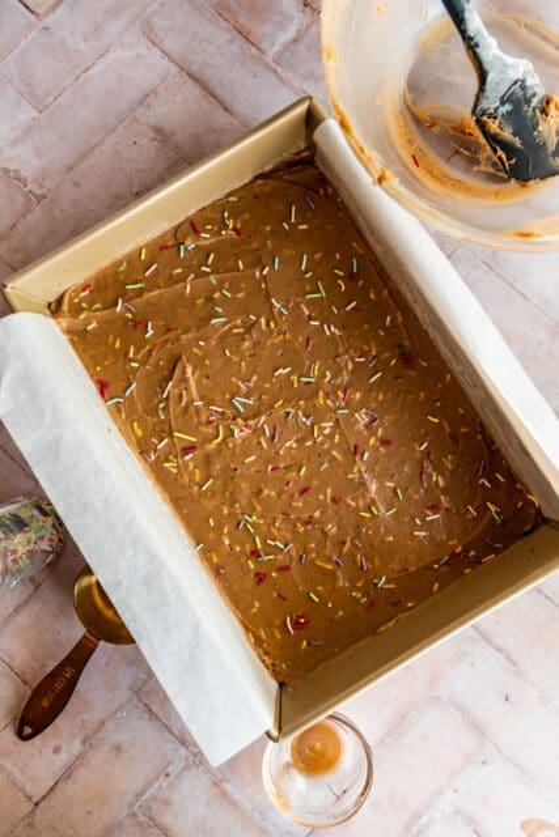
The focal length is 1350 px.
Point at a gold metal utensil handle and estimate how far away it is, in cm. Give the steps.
Pixel: (55, 689)
Edges: (21, 739), (93, 636)
Apparent size = √((93 − 21)² + (739 − 636)²) = 126 px
Actual size ≈ 7.5 cm
Depth = focal length × actual size / apparent size = 1350 × 7.5 / 126 = 80.4 cm
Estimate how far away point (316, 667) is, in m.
0.77
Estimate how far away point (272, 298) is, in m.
0.77
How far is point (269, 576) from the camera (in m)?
0.77
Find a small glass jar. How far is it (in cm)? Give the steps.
Pixel: (320, 773)
Edges: (276, 806), (364, 739)
Apparent size = √((364 − 276)² + (806 − 739)²) = 111 px
Actual size ≈ 6.6 cm
Depth = focal length × actual size / apparent size = 1350 × 6.6 / 111 = 80.3 cm
